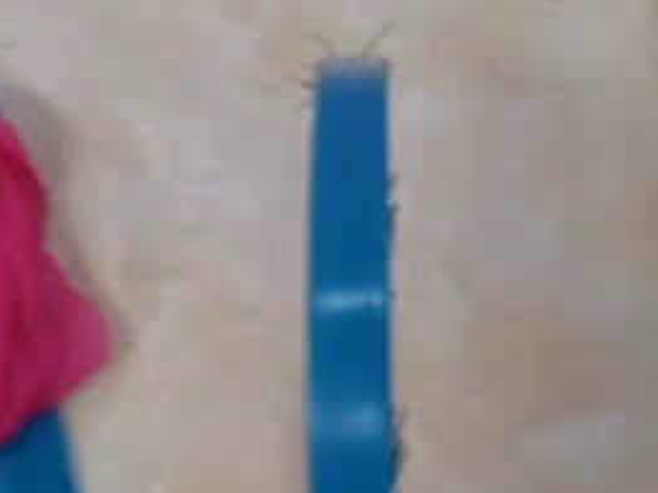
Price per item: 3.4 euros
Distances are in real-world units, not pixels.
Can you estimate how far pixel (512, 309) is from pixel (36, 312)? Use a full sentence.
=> As the crow flies, pixel (36, 312) to pixel (512, 309) is 10 centimetres.
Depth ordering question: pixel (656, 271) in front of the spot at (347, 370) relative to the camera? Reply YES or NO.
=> NO
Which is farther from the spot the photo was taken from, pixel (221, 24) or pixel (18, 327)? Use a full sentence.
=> Of pixel (221, 24) and pixel (18, 327), the camera is farther from pixel (221, 24).
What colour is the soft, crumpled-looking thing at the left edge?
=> Bright pink
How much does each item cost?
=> Each item costs 3.4 euros.
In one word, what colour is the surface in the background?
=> Beige
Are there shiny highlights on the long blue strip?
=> Yes, there are.
